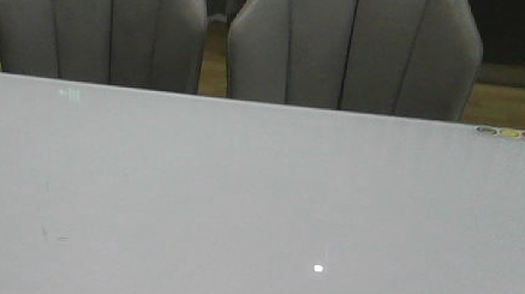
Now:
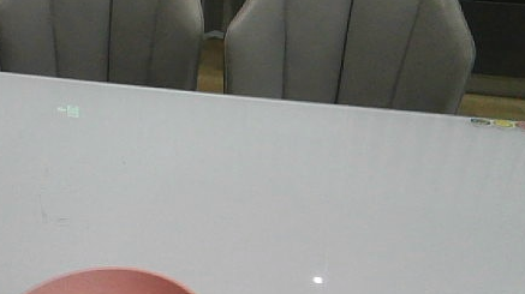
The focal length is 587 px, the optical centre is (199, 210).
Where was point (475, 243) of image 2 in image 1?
[479, 267]
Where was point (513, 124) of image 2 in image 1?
[520, 133]
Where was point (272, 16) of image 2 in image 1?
[276, 12]
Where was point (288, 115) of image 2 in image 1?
[292, 122]
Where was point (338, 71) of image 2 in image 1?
[342, 68]
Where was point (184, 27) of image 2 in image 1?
[187, 21]
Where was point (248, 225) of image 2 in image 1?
[250, 245]
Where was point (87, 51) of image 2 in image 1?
[88, 44]
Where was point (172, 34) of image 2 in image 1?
[175, 29]
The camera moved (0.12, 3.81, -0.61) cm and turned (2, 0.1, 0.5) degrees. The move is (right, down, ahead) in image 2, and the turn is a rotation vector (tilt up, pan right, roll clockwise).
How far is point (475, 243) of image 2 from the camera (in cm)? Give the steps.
Match in image 1: (479, 267)
Lens distortion: small
Without the rotation = (479, 267) rotated by (-2, -0.1, -0.5) degrees = (479, 285)
Disparity in y = 285 − 243 = 42 px
Pixels from centre = 285 − 210 = 75 px
Depth = (focal length × move down − pixels from centre × move ahead) ÷ disparity = (587 × 3.81 − 75 × (-0.61)) ÷ 42 = (2236.47 − (-45.75)) ÷ 42 = 2282.22 ÷ 42 = 54.3 cm
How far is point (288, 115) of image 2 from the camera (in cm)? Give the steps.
Match in image 1: (292, 122)
Lens distortion: small
Without the rotation = (292, 122) rotated by (-2, -0.1, -0.5) degrees = (290, 142)
Disparity in y = 142 − 115 = 27 px
Pixels from centre = 142 − 210 = -68 px
Depth = (focal length × move down − pixels from centre × move ahead) ÷ disparity = (587 × 3.81 − (-68) × (-0.61)) ÷ 27 = (2236.47 − 41.48) ÷ 27 = 2194.99 ÷ 27 = 81.3 cm
